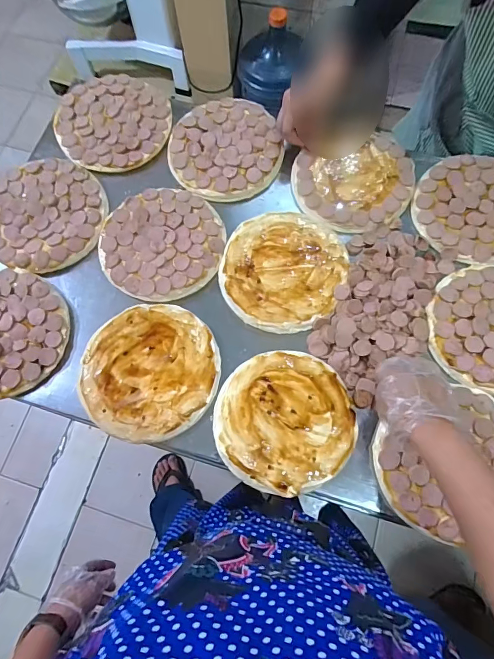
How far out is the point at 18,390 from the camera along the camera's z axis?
585 mm

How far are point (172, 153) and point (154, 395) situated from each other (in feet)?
1.41

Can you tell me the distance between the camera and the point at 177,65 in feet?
5.55

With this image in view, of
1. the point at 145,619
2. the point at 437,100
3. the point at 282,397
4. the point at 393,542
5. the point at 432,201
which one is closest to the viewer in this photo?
the point at 145,619

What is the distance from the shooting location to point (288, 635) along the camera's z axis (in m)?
0.22

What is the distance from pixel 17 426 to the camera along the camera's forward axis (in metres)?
1.38

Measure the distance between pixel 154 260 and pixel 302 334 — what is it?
263 millimetres

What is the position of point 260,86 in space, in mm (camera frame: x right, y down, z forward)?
(49, -907, 1480)

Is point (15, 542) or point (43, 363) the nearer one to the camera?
point (43, 363)

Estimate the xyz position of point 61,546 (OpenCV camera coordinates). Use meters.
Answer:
(-0.596, 0.698, 1.276)

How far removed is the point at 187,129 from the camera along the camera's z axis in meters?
0.71

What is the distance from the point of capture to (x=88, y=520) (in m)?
1.30

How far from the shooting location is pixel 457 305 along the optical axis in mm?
592

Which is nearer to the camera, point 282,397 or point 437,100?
point 282,397

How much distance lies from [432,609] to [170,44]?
88.49 inches

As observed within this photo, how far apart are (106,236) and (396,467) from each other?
1.837 ft

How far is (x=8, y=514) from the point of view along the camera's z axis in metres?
1.32

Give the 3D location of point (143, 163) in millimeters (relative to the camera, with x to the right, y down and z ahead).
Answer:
(-188, -299, 716)

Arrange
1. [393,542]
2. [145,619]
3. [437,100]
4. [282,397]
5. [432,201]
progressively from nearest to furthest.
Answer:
[145,619]
[282,397]
[432,201]
[437,100]
[393,542]

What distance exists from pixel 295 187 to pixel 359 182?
10.9 cm

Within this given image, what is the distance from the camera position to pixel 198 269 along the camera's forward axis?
628mm

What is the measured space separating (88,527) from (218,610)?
124.9 centimetres

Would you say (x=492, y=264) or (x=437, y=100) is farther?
(x=437, y=100)
